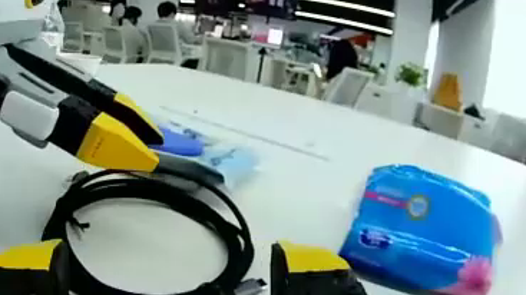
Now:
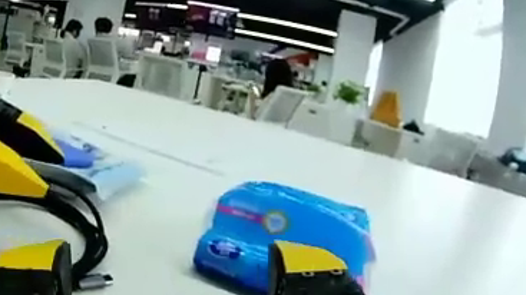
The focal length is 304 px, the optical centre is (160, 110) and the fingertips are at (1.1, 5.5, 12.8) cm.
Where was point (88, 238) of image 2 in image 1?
[228, 240]
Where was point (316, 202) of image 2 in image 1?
[453, 184]
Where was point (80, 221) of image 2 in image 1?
[214, 219]
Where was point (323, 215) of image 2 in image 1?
[460, 197]
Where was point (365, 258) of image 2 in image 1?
[492, 240]
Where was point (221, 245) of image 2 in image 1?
[371, 234]
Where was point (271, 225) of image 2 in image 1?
[414, 210]
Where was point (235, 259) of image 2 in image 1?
[385, 249]
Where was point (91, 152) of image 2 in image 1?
[195, 138]
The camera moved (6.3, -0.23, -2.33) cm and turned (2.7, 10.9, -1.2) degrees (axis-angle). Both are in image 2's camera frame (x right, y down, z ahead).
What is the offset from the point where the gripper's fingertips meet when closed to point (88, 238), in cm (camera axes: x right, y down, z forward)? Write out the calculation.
In image 1: (228, 240)
Lens distortion: too large to triangulate
Estimated depth ≈ 21.3 cm
Right of the camera ≈ -5.6 cm
Down from the camera ≈ 9.8 cm
From the fingertips = (right, down, depth) - fingertips = (-5.6, 9.8, 21.3) - (1.1, 5.5, 12.8) = (-6.7, 4.3, 8.5) cm
Between the fingers? no
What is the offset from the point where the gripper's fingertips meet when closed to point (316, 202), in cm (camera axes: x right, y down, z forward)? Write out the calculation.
In image 1: (453, 184)
Lens distortion: too large to triangulate
Estimated depth ≈ 18.9 cm
Right of the camera ≈ 11.0 cm
Down from the camera ≈ 6.6 cm
From the fingertips = (right, down, depth) - fingertips = (11.0, 6.6, 18.9) - (1.1, 5.5, 12.8) = (9.9, 1.1, 6.1) cm
Between the fingers? no
